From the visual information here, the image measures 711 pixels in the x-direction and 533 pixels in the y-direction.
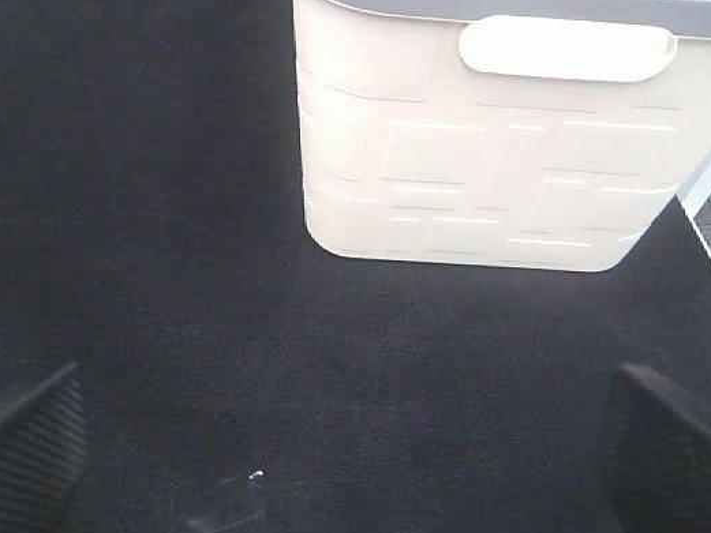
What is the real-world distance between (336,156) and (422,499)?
17.7cm

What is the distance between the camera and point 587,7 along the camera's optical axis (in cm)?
27.0

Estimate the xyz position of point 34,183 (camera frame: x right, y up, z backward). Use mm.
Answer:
(-204, 53, -432)

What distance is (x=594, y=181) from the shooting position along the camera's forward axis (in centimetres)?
36.0

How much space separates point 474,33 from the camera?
285mm

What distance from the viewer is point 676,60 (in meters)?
0.293

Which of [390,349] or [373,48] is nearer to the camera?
[373,48]

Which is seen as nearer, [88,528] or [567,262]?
[88,528]

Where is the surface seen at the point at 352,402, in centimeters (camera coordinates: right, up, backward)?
(-0.2, -7.2, -36.6)

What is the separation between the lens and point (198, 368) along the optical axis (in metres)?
0.368

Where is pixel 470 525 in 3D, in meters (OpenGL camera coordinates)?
(0.054, -0.123, -0.334)

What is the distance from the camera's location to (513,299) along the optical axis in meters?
0.417

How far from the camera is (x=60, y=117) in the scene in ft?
1.535

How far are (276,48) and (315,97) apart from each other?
22.9 centimetres

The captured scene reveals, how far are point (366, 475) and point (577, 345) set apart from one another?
14.8cm

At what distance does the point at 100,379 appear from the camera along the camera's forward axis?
0.360 metres

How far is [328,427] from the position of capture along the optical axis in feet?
1.169

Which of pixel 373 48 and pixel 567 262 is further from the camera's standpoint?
pixel 567 262

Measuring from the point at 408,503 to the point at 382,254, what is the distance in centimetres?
14.7

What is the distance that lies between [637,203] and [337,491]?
8.63 inches

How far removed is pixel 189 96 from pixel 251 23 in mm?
101
